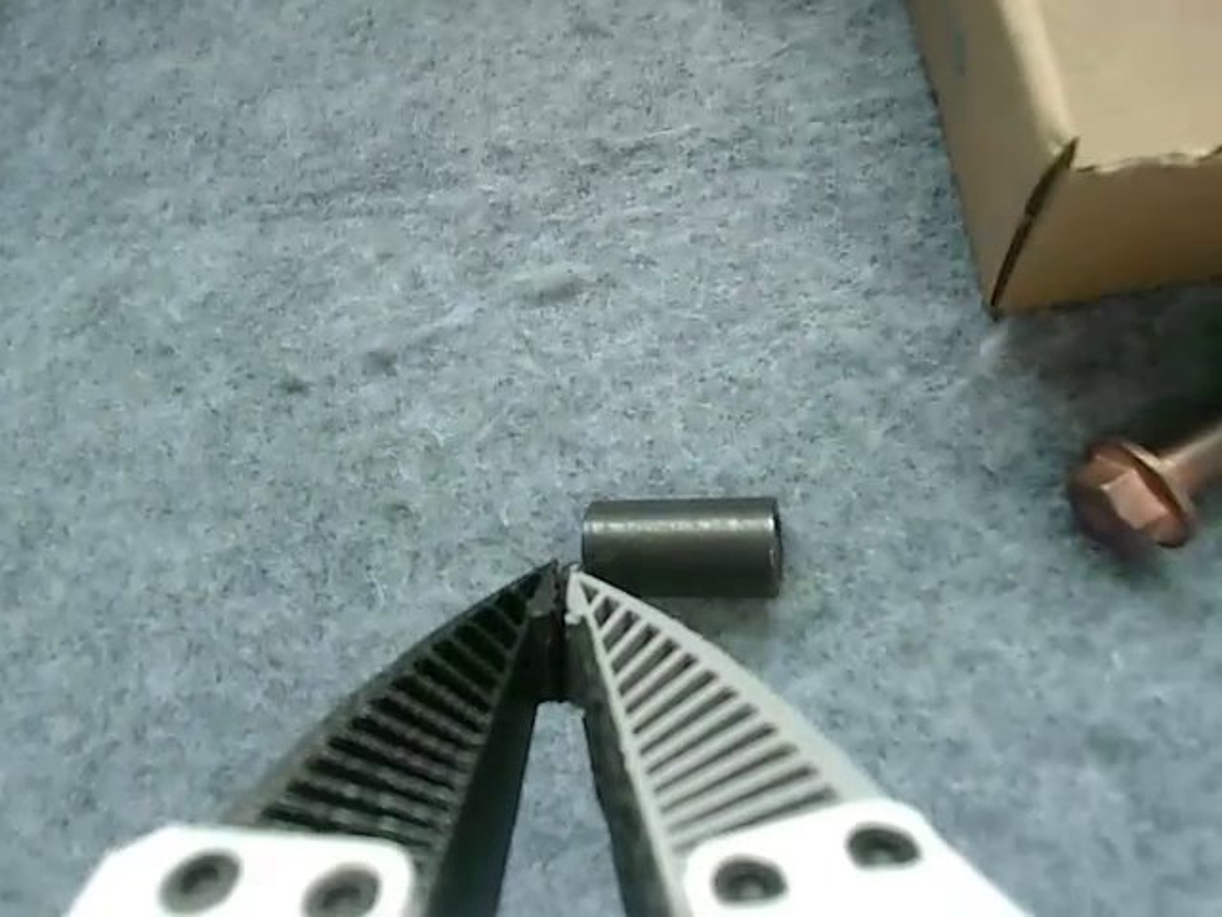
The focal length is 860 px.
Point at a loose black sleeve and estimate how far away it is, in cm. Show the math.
Location: (682, 547)
Opposite edges: (581, 548), (781, 548)
Size in pixels = 781 - 581 = 200 px
Actual size ≈ 3.5 cm
Depth = focal length · actual size / size in pixels = 860 · 3.5 / 200 = 15.1 cm
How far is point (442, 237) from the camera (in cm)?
19.8
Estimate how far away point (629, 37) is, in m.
0.199
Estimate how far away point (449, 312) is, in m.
0.191
